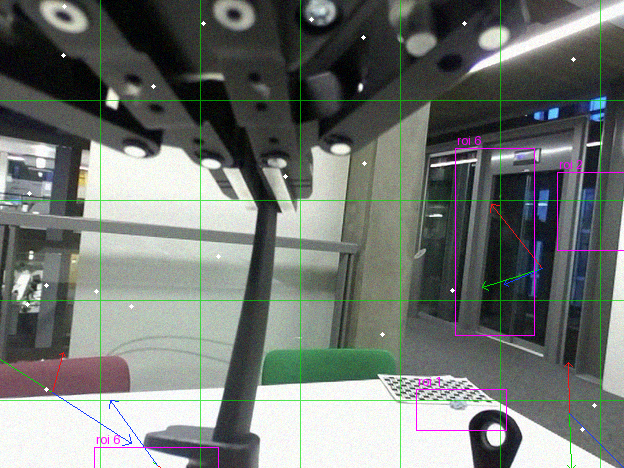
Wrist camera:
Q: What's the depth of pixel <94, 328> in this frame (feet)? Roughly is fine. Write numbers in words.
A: Six feet.
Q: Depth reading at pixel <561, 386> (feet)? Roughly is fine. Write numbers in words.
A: Twelve feet.
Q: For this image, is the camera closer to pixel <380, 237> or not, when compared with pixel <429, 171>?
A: Yes.
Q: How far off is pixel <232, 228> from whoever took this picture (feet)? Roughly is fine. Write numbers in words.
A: Seven feet.
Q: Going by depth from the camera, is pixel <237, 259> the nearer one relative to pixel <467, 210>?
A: Yes.
